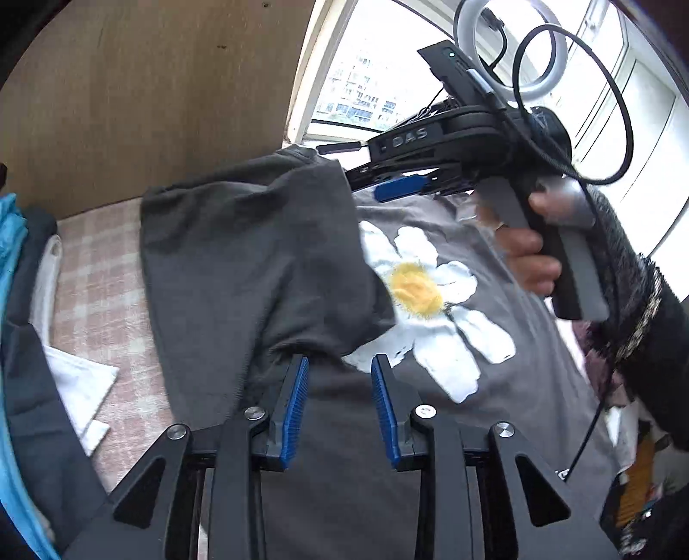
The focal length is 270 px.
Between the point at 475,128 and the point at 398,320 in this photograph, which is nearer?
the point at 475,128

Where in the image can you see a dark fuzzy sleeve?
[637,293]

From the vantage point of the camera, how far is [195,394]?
0.126 metres

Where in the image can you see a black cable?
[624, 111]

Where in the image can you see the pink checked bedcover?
(98, 275)

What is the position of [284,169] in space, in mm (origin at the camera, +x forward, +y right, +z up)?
(266, -64, 134)

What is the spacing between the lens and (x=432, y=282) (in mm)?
265

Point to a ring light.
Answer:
[512, 47]

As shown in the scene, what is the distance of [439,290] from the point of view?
26.0cm

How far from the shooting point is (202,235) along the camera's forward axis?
0.193 m

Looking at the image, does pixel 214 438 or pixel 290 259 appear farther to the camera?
pixel 290 259

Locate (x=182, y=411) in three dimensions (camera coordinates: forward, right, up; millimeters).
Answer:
(118, -90, -68)

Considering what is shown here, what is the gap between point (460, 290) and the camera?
0.274m

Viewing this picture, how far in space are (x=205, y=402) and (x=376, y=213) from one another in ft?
0.883

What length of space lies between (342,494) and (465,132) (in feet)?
0.730

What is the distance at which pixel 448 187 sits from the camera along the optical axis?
17.9cm

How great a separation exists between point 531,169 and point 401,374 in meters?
0.172

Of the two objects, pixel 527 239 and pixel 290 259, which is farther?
pixel 290 259

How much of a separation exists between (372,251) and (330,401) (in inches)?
6.10

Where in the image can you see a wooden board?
(150, 85)

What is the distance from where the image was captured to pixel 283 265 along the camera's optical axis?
0.196 m

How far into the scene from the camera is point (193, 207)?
19.7 centimetres
